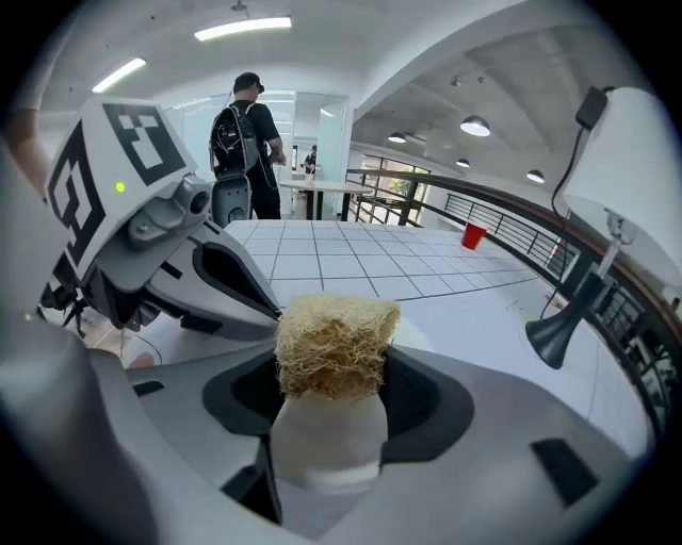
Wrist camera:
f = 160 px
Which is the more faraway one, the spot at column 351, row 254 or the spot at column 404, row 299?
For the spot at column 351, row 254 versus the spot at column 404, row 299, the deeper object is the spot at column 351, row 254.
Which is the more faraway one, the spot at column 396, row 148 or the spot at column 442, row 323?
For the spot at column 396, row 148 versus the spot at column 442, row 323, the deeper object is the spot at column 396, row 148.
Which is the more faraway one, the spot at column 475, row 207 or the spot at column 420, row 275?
For the spot at column 475, row 207 versus the spot at column 420, row 275, the deeper object is the spot at column 475, row 207.
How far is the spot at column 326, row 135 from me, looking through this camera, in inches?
The spot at column 326, row 135 appears at a camera distance of 105.2 inches.
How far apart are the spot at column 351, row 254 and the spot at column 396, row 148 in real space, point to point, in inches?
The straight-line distance between the spot at column 351, row 254 and the spot at column 396, row 148 is 251.9 inches.
